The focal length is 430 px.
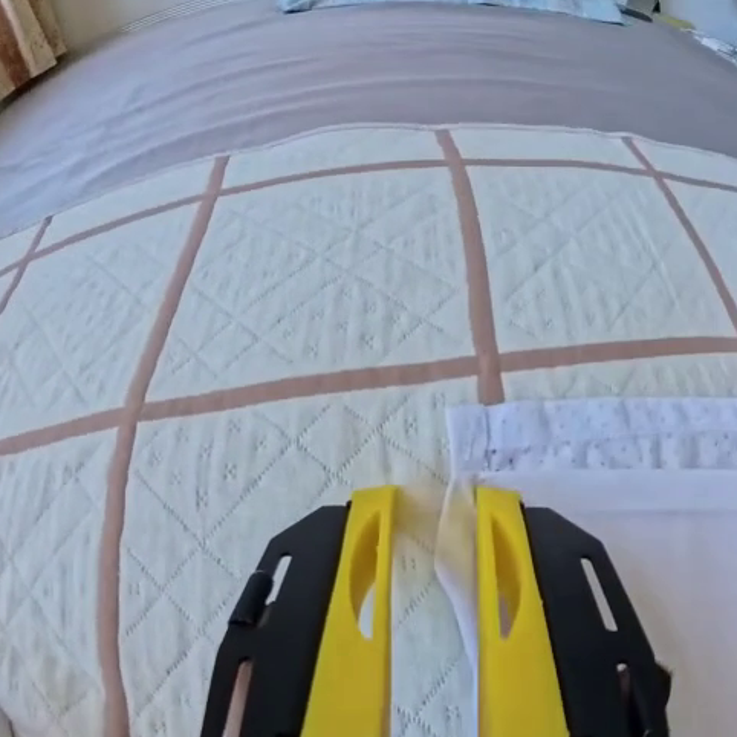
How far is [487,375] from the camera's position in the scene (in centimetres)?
24.9

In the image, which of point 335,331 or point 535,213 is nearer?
point 335,331

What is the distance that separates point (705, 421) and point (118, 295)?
0.438 meters

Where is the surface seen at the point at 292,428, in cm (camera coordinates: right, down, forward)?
(-4.2, 3.2, 23.9)

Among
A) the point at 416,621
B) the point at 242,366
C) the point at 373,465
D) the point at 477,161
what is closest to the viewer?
the point at 416,621

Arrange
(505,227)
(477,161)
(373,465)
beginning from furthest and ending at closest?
(477,161), (505,227), (373,465)

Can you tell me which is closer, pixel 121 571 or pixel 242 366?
pixel 121 571

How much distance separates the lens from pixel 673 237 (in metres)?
0.329

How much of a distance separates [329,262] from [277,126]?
0.909 ft

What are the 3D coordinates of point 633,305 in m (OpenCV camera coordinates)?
(0.187, -0.057, 0.279)

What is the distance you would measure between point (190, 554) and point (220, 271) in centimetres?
20.9

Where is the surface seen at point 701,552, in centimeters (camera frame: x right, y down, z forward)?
(18.3, 8.9, 17.4)

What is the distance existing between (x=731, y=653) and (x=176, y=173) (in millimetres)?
615

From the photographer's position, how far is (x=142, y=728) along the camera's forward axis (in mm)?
148

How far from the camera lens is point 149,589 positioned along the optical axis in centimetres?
19.2

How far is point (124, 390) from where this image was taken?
0.270m

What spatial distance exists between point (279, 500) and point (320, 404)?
6.0 centimetres

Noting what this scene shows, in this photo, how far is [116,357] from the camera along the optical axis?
11.37 inches

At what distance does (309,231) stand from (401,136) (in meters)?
0.177

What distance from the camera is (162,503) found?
220 mm

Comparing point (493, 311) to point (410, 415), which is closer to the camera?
point (410, 415)

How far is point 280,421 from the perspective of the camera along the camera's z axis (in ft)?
0.794

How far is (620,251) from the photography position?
314 mm
